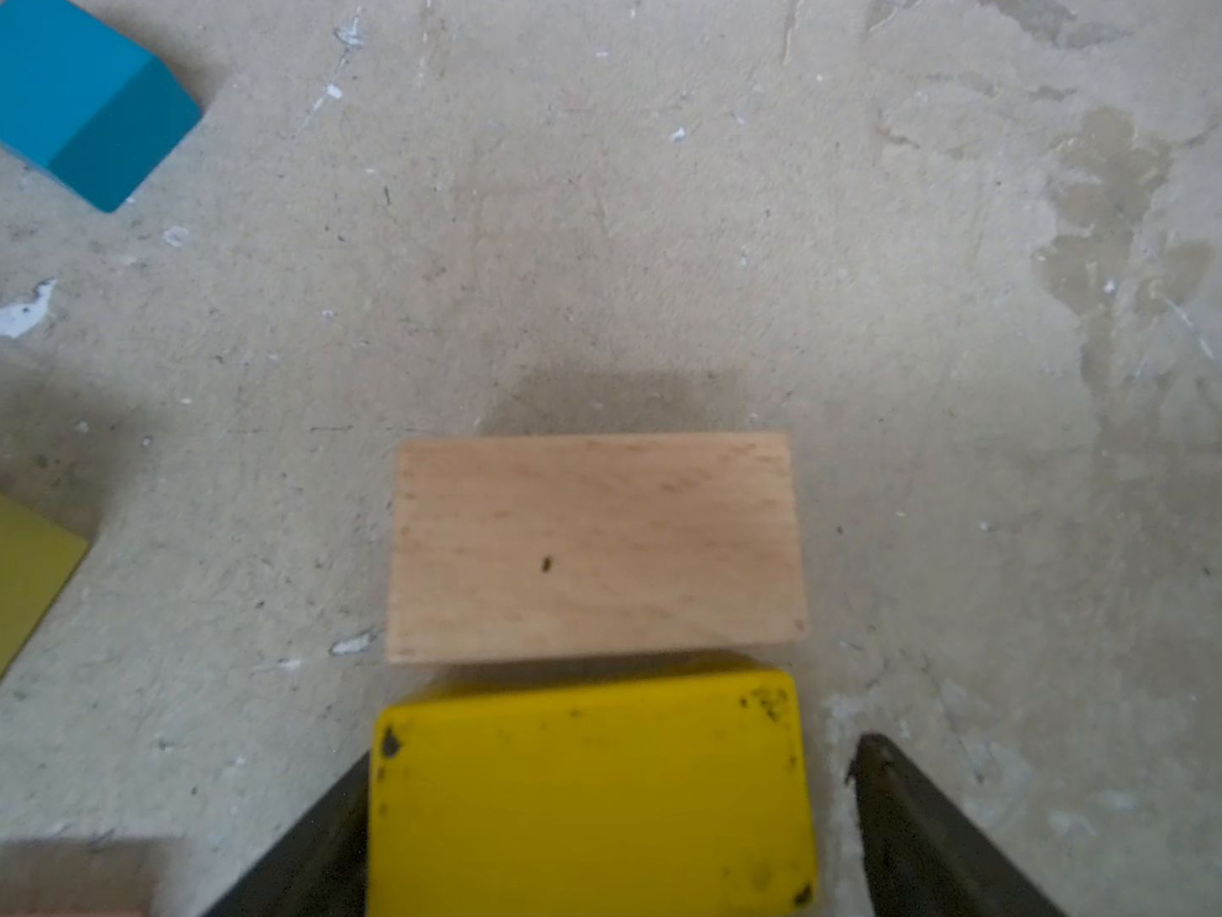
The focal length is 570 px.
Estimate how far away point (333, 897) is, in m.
0.07
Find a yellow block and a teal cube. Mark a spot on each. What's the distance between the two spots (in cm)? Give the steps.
Yellow block: pixel (608, 810), depth: about 7.1 cm
Teal cube: pixel (75, 100), depth: about 10.5 cm
Offset in the image plane: about 14.4 cm
Depth offset = 10.5 - 7.1 = 3.4 cm
Straight-line distance = sqrt(offset in the image plane^2 + depth offset^2) = sqrt(14.4^2 + 3.4^2) = 14.8 cm
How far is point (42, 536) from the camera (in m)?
0.09
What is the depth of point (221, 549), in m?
0.10
